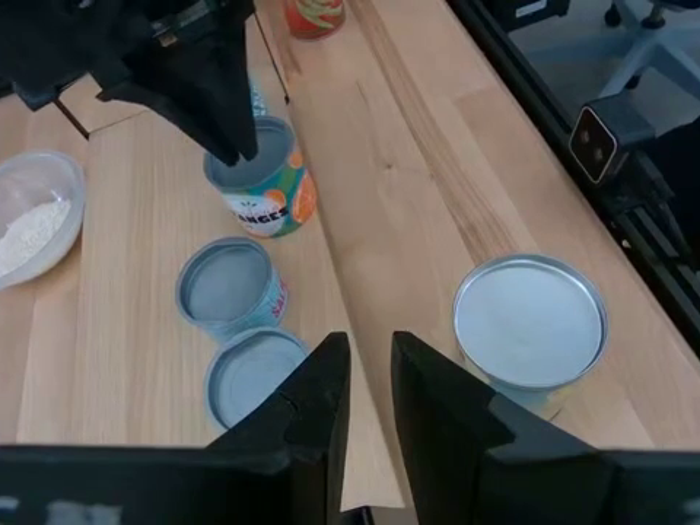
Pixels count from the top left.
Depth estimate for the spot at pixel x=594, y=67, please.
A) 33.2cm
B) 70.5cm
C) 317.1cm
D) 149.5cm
D) 149.5cm
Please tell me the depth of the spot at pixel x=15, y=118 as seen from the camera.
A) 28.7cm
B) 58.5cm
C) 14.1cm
B) 58.5cm
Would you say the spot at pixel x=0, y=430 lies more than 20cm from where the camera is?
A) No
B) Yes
B) Yes
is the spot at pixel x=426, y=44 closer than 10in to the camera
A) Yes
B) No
B) No
